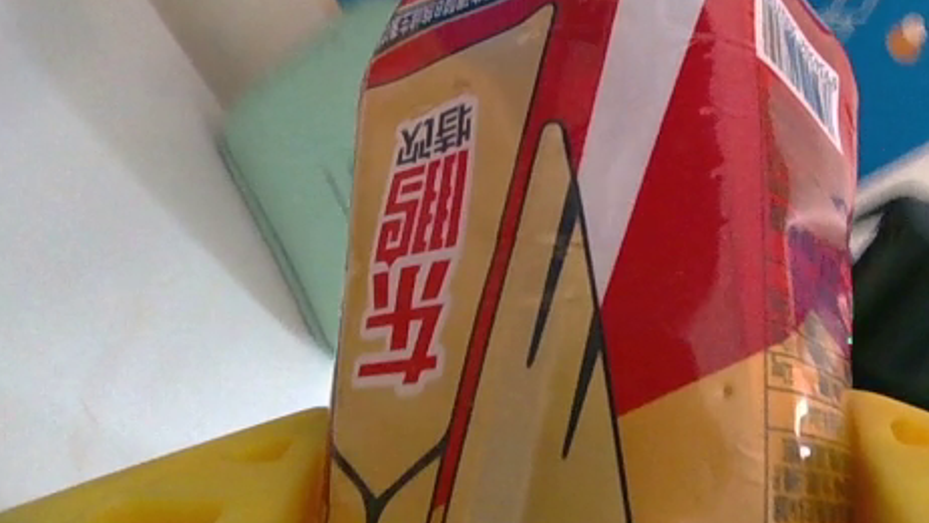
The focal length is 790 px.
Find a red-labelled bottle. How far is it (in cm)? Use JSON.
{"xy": [604, 194], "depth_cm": 6.9}
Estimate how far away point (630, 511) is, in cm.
6.0
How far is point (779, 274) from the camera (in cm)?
7.1
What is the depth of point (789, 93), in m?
0.081
